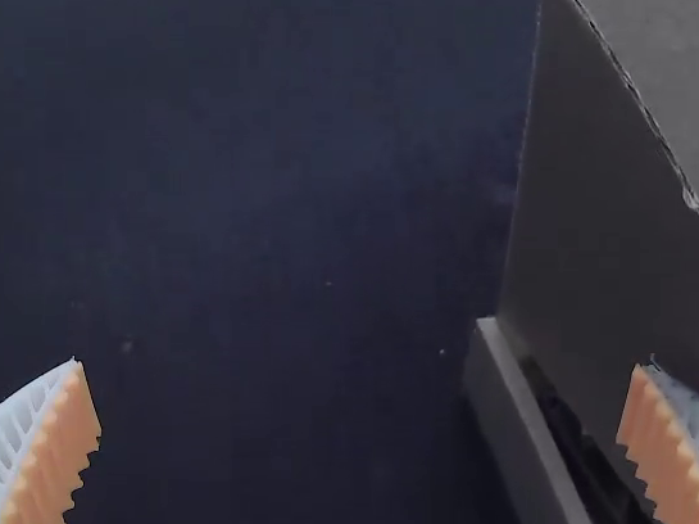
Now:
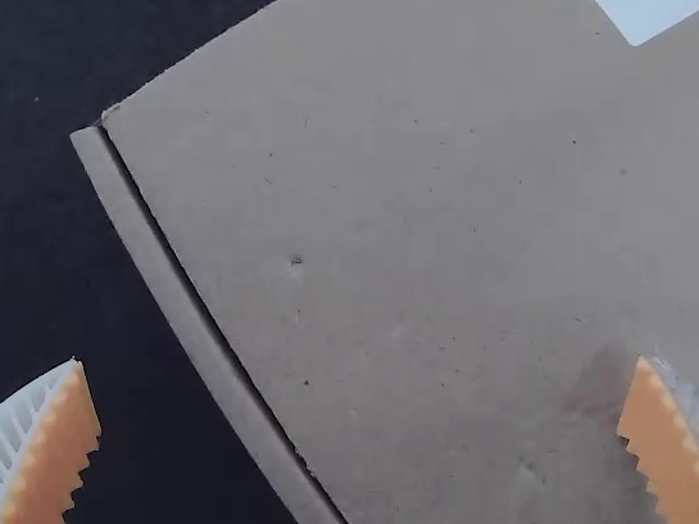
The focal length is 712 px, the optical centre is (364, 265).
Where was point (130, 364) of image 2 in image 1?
[385, 516]
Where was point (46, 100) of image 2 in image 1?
[335, 288]
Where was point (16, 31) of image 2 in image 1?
[304, 214]
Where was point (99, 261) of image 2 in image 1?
[372, 433]
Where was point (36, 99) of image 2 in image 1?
[325, 284]
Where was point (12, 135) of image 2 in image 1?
[297, 307]
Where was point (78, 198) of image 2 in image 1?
[360, 379]
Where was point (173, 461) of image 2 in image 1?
out of view
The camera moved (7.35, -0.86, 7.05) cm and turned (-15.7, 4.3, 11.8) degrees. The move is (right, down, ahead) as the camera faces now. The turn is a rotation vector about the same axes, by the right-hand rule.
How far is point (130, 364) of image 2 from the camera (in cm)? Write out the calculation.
Match in image 1: (385, 516)
Lens distortion: too large to triangulate
Depth by eye ≈ 20.9 cm
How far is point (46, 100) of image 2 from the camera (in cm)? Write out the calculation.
Match in image 1: (335, 288)
Lens distortion: too large to triangulate
Depth by eye ≈ 22.6 cm
